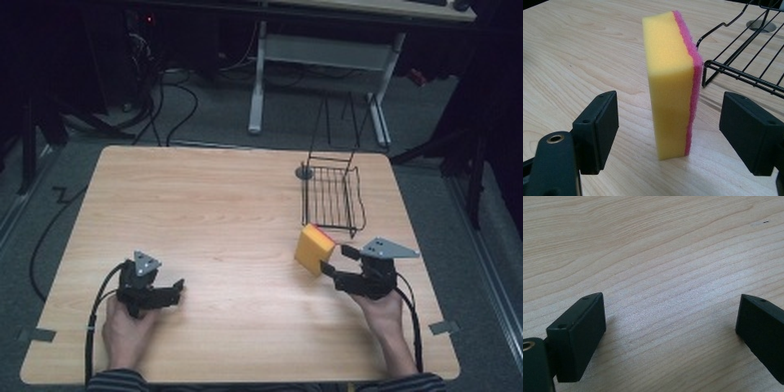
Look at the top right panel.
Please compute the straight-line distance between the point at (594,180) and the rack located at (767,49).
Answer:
29.9 cm or so.
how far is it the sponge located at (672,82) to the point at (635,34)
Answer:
Just about 27.1 cm.
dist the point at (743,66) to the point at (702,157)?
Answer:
My estimate is 15.5 cm.
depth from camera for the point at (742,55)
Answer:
Close to 26.7 cm.
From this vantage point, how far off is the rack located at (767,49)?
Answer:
Somewhere near 27.3 cm.
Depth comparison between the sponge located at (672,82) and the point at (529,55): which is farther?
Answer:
My answer is the point at (529,55).
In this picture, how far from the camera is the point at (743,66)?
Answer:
It's roughly 25.1 cm from the lens.
